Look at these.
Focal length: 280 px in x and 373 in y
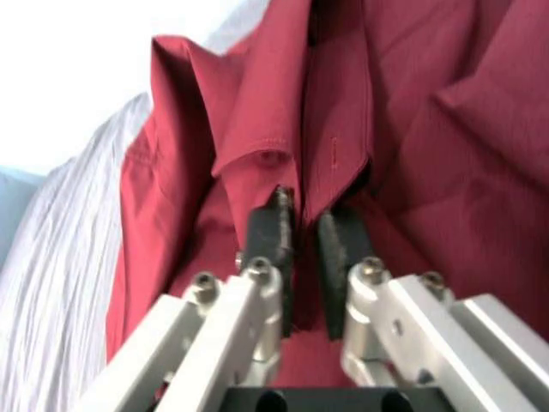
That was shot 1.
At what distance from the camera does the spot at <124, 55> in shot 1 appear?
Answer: About 0.552 m
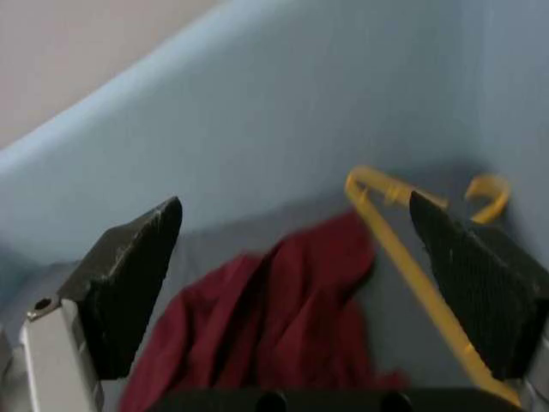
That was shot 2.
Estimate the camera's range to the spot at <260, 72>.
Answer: About 0.553 m
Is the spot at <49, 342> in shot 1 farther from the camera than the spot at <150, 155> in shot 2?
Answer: No
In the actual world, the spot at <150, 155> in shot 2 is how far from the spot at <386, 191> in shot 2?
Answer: About 0.585 m
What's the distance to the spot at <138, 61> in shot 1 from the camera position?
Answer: About 0.559 m
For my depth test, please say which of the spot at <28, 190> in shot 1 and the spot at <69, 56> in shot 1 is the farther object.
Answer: The spot at <28, 190> in shot 1
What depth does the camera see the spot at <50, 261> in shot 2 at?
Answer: About 1.118 m
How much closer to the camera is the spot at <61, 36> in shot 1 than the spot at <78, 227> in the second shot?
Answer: 0.420 m
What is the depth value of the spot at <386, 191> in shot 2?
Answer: About 0.583 m
